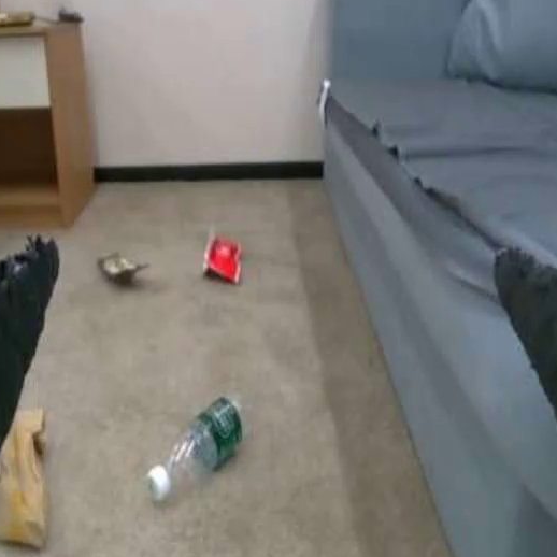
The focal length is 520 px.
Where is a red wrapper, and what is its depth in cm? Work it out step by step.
Pixel: (224, 255)
Opposite edges: (204, 254), (241, 264)
Apparent size = √((241 − 204)² + (264 − 254)²) = 38 px
Real size ≈ 9.6 cm
Depth = focal length × real size / apparent size = 520 × 9.6 / 38 = 131.4 cm
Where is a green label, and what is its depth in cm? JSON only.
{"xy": [224, 422], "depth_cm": 78.9}
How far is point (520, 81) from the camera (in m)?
1.316
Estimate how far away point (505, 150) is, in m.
0.827
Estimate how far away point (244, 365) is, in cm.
101.1
